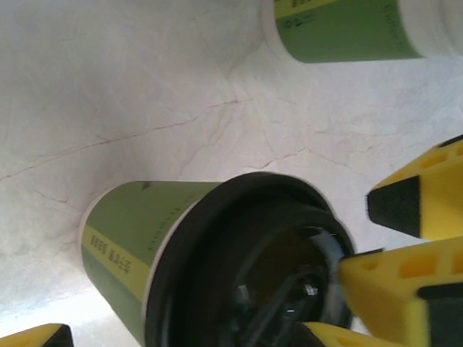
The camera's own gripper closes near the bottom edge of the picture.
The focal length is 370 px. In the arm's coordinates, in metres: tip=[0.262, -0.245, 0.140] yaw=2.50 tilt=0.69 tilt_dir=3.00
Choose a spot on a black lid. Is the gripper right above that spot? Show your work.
Black lid: pixel (246, 269)
Where the gripper would land: (148, 318)
Gap right in the image ≈ 0.022 m
Gap up in the image ≈ 0.014 m
Image right, in the arm's axes = (cos(yaw), sin(yaw)) = (cos(2.50), sin(2.50)) = (-0.801, 0.598)
Image up, in the arm's axes = (-sin(yaw), cos(yaw)) = (-0.598, -0.801)
Move = gap right × image right + gap up × image up = 0.022 × (-0.801, 0.598) + 0.014 × (-0.598, -0.801) = (-0.026, 0.002) m
Goal = tip + move = (0.262, -0.245) + (-0.026, 0.002) = (0.236, -0.243) m
Distance to move = √((-0.026)² + 0.002²) = 0.026 m
Lined up (within 0.02 m)? 0.026 ≥ 0.02, so no
